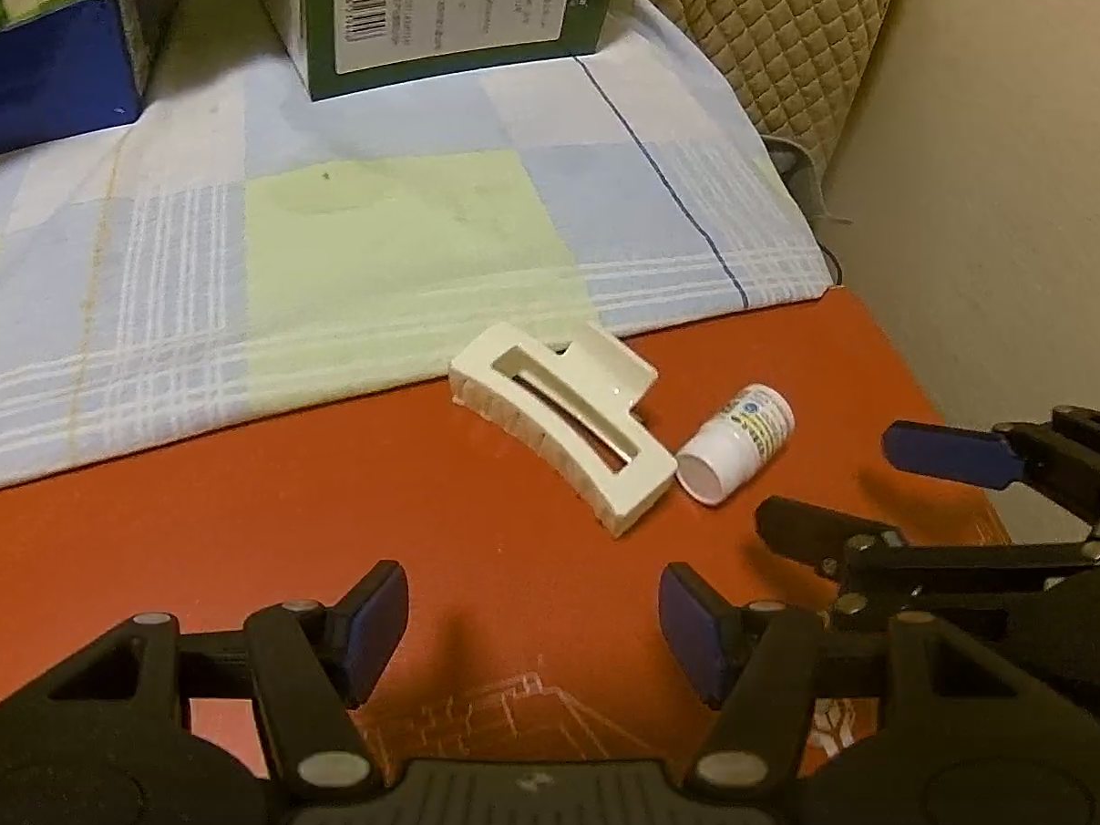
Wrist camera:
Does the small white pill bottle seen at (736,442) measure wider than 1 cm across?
yes
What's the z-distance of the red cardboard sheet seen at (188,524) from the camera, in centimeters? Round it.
22 cm
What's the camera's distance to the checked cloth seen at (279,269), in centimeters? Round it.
28 cm
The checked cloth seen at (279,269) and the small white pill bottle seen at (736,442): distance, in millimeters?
206 mm
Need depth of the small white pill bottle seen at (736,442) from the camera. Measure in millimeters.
241 mm
